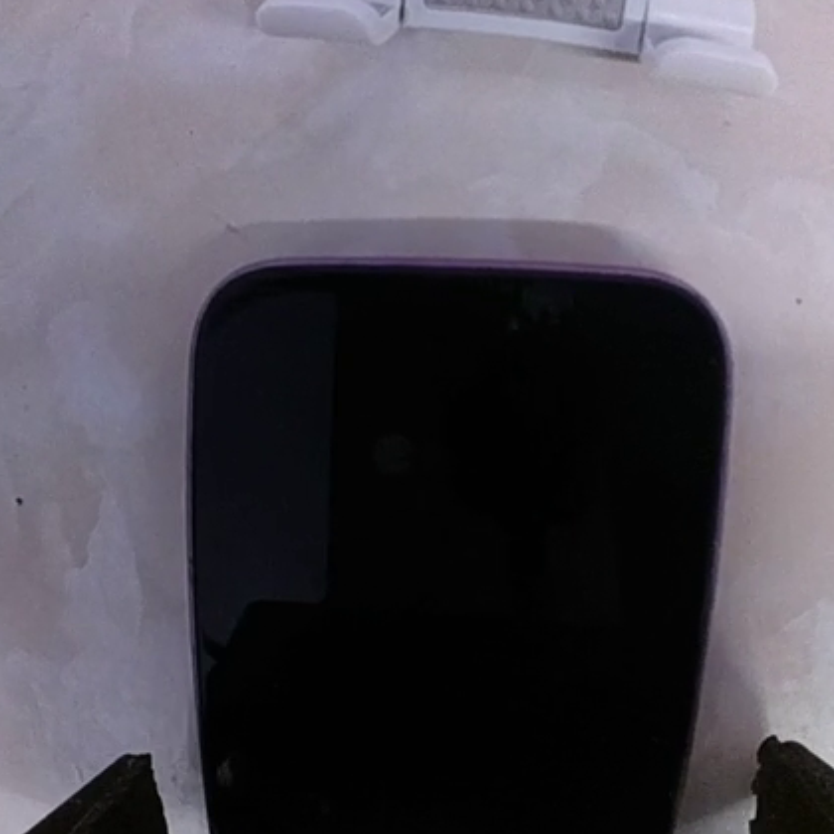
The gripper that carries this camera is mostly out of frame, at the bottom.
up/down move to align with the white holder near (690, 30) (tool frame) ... Up 103 mm
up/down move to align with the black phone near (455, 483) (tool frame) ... Up 44 mm
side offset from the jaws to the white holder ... Right 32 mm
